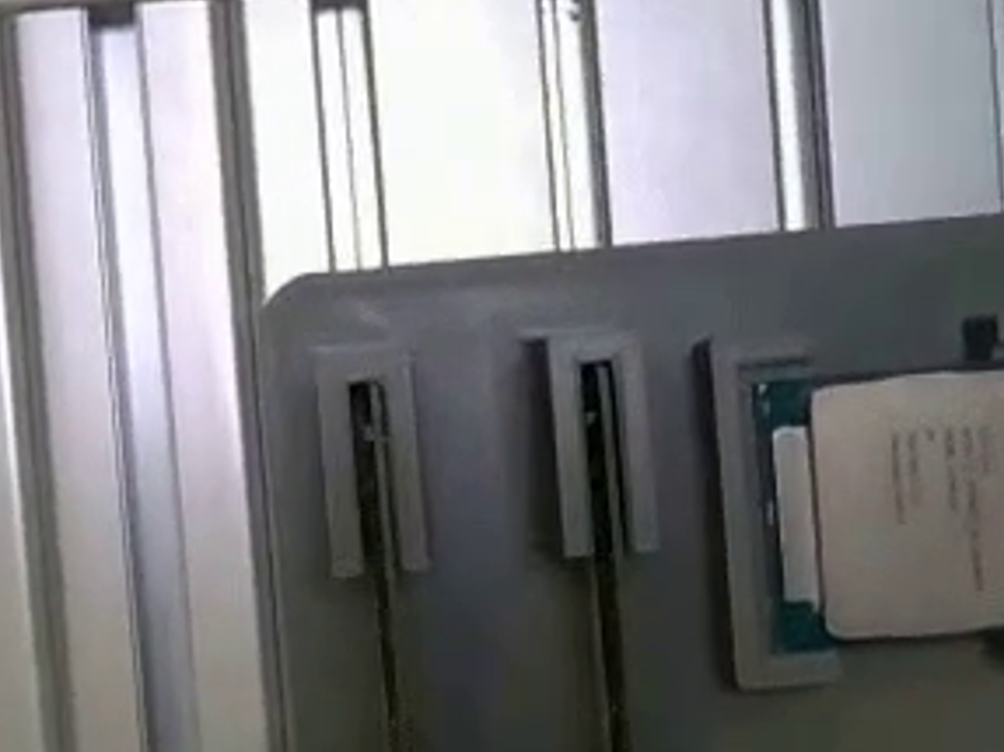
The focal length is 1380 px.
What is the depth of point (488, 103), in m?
0.241
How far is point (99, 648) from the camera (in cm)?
24.5
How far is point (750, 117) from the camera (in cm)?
24.1
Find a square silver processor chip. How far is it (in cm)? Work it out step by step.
Position in the image: (935, 519)
Edges: (923, 377), (944, 635)
Span in the image = sqrt((944 - 923)^2 + (635 - 377)^2) = 259 px
Real span ≈ 4.2 cm
Depth = focal length * real span / span in the image = 1380 * 4.2 / 259 = 22.4 cm
